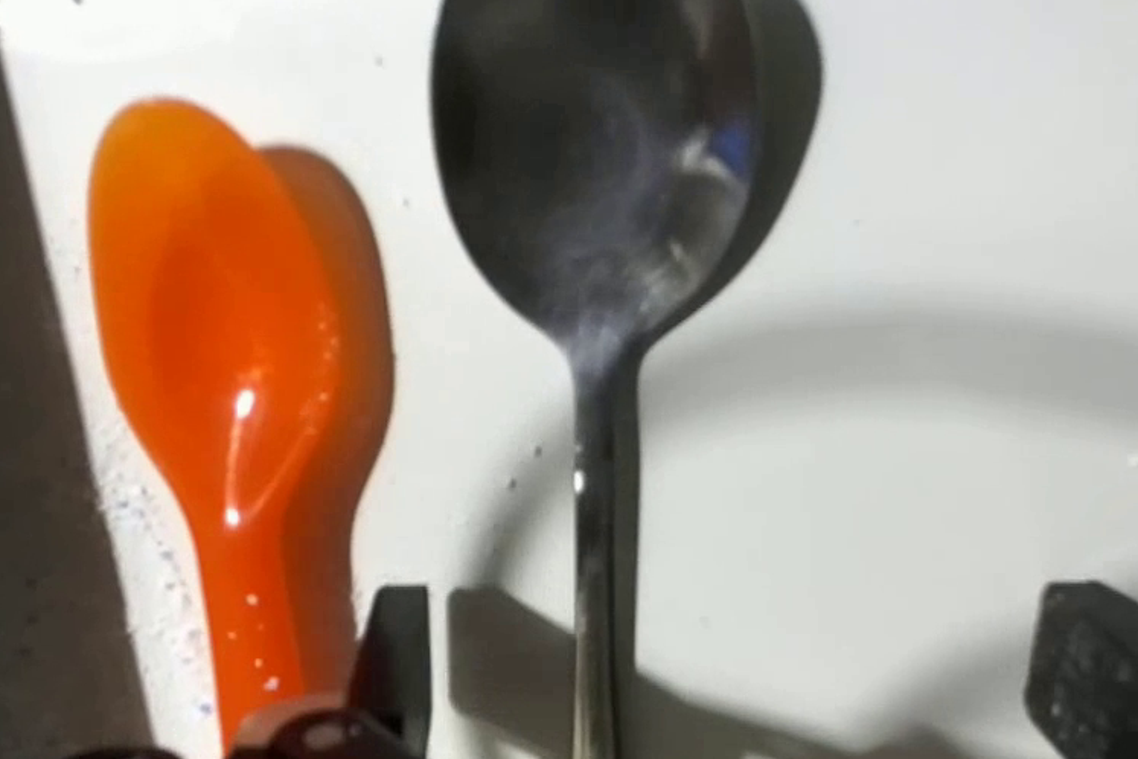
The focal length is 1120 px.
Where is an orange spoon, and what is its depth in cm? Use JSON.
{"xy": [200, 310], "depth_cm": 15.0}
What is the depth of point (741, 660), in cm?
16.9
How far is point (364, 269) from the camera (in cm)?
15.2
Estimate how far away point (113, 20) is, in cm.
14.7
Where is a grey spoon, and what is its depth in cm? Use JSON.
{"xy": [593, 127], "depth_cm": 14.0}
